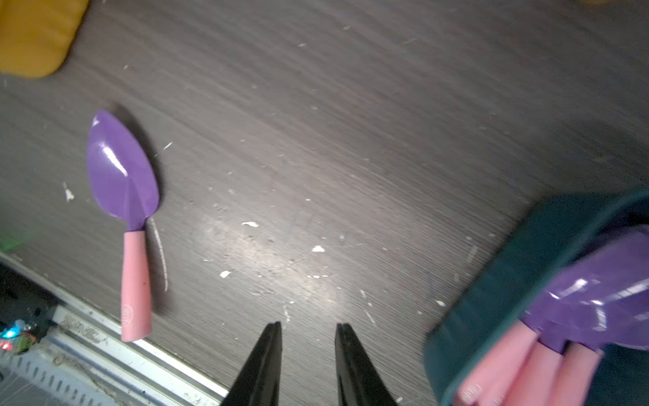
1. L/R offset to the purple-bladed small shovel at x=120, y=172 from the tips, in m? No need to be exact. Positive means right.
-0.19
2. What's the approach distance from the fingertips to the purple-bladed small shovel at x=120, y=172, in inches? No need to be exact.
6
